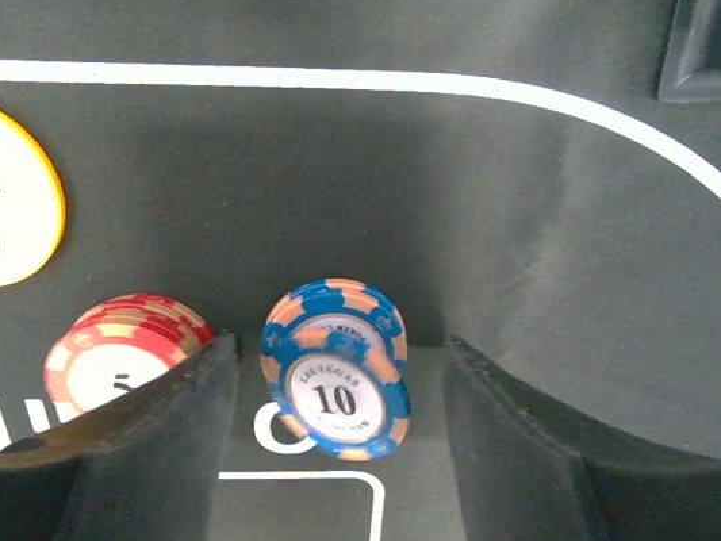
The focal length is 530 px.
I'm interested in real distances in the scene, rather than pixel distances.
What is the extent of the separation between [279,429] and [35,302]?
0.080 metres

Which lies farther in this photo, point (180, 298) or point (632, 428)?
point (632, 428)

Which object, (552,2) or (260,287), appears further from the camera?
(260,287)

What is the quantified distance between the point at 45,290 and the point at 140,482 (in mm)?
84

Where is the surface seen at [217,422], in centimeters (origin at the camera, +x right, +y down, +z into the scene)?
(-3.5, 3.7, 12.7)

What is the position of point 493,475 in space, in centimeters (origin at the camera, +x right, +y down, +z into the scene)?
(2.5, 3.9, 10.0)

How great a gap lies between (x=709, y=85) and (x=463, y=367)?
0.286 ft

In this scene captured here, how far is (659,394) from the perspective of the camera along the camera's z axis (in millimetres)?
173

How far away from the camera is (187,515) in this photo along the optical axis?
103mm

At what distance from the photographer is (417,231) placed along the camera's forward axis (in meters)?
0.140

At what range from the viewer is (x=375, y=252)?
0.141 meters

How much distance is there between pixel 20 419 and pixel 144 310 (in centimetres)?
6.5

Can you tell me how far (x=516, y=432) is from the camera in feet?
0.288

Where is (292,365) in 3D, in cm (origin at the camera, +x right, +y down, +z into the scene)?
(-1.8, 2.5, 14.0)

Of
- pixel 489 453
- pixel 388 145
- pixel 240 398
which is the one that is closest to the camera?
pixel 489 453

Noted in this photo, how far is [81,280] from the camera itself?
139 millimetres

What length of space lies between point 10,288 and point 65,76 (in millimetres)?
60

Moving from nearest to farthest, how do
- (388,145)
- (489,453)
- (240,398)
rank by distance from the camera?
(489,453)
(388,145)
(240,398)

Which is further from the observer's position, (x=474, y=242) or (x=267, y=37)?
(x=474, y=242)

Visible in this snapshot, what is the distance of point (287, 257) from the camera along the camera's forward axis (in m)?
0.140

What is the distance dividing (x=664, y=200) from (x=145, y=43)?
0.438 feet

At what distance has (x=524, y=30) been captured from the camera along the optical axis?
11.9cm

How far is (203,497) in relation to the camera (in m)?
0.115
